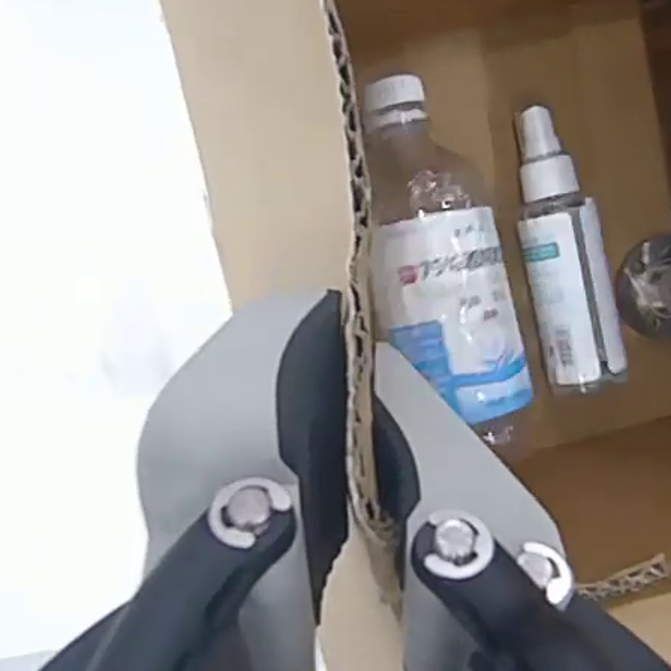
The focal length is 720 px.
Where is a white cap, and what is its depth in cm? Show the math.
Position in the image: (544, 165)
Edges: (531, 105), (552, 197)
Size in pixels = sqrt((552 - 531)**2 + (197 - 105)**2) = 94 px
Physical size ~ 4.7 cm
Depth = focal length * physical size / size in pixels = 720 * 4.7 / 94 = 36.0 cm
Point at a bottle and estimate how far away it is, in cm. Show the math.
Position in the image: (563, 252)
Edges: (533, 105), (592, 389)
Size in pixels = sqrt((592 - 533)**2 + (389 - 105)**2) = 290 px
Physical size ~ 14.1 cm
Depth = focal length * physical size / size in pixels = 720 * 14.1 / 290 = 35.0 cm
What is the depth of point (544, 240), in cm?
34.5
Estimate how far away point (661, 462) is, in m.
0.320
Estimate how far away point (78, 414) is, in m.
0.353
